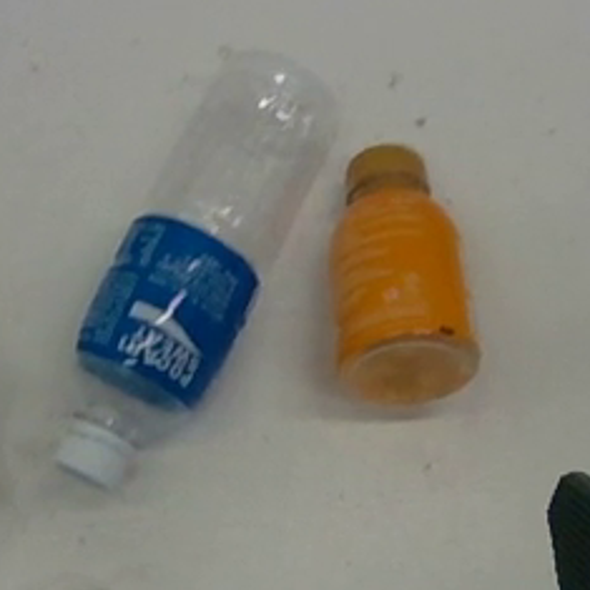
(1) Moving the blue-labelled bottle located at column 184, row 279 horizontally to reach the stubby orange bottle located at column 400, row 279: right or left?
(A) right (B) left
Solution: A
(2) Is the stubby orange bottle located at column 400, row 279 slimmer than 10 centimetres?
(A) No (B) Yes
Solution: B
